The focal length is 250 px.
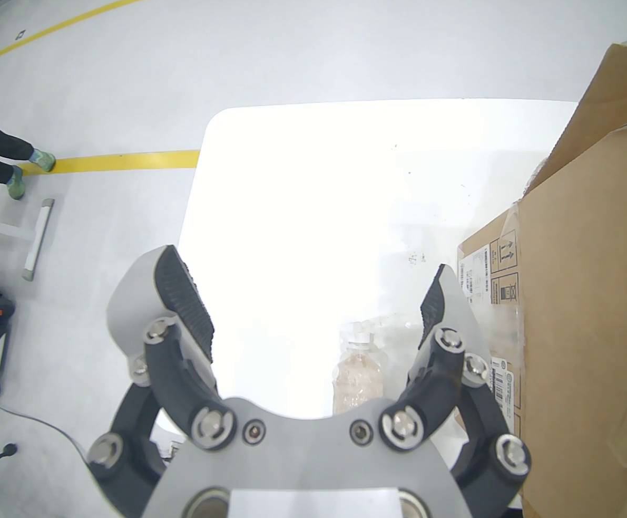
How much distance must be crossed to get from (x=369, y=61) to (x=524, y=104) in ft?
3.533

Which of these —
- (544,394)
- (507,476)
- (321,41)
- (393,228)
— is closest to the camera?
(507,476)

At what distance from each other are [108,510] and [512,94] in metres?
2.528

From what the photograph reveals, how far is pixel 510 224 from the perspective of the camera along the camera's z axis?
0.224 m

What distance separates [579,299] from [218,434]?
0.198 meters

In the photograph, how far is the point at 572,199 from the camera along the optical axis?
0.148m

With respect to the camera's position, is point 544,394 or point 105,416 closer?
point 544,394

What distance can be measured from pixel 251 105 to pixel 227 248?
3.811 feet

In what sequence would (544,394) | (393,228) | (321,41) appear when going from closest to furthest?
(544,394)
(393,228)
(321,41)

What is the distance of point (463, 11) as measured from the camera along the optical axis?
3.908 ft

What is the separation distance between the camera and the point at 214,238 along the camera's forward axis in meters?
0.440

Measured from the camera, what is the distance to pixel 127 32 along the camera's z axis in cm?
161.9

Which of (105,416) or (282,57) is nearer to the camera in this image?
(105,416)

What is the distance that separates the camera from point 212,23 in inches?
58.06

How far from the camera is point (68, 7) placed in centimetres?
191.4

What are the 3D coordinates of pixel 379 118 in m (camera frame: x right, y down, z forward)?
(0.118, -0.252, 0.446)

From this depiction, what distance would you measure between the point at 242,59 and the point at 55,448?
2195mm

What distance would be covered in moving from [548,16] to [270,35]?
149.4 centimetres

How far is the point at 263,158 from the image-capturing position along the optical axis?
462 millimetres

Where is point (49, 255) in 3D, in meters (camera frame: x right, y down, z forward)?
(-1.471, -0.017, 1.304)

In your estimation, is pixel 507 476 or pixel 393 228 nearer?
pixel 507 476

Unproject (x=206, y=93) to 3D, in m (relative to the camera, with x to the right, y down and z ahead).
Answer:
(-0.593, -0.916, 1.346)

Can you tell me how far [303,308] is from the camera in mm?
387
